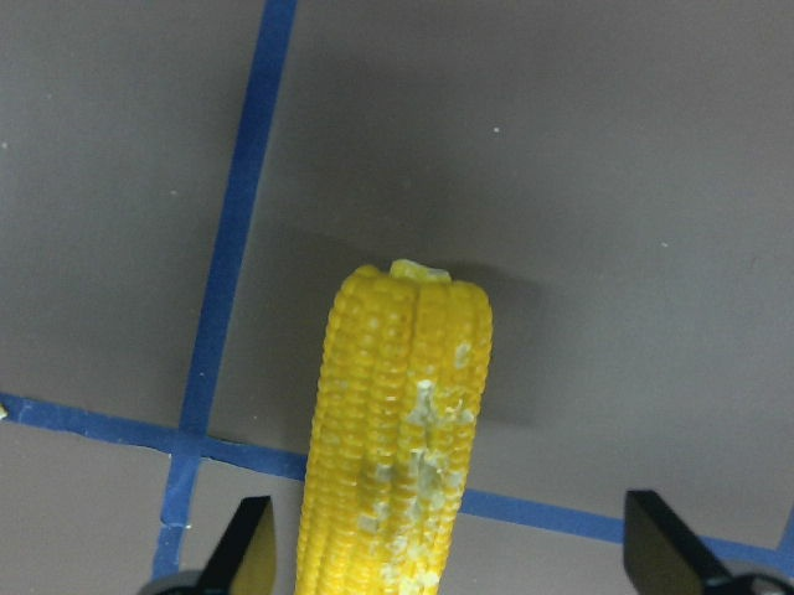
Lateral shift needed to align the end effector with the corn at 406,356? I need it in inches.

0.4 inches to the left

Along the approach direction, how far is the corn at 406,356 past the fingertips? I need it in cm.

0.5 centimeters

